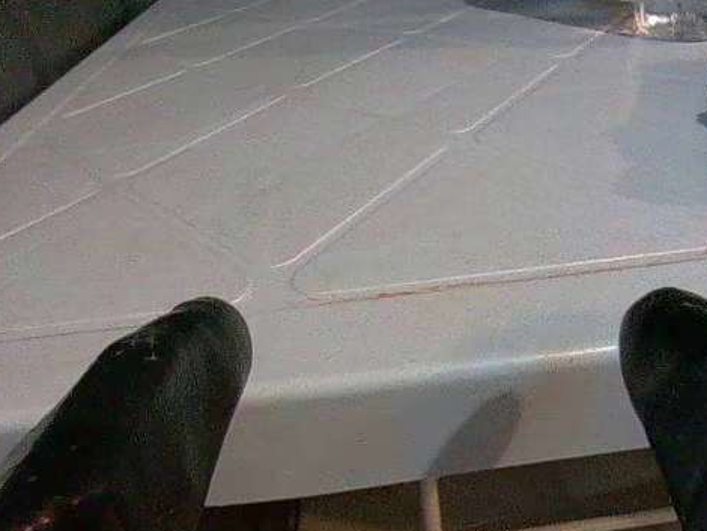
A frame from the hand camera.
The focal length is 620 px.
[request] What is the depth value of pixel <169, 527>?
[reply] about 2.9 inches
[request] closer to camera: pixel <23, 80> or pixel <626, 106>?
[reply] pixel <626, 106>
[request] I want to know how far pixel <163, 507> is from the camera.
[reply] about 2.8 inches
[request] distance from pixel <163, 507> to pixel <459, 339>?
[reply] about 3.8 inches
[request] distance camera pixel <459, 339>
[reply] about 6.1 inches
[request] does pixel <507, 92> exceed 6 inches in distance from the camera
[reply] yep
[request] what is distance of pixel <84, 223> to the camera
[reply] about 9.5 inches
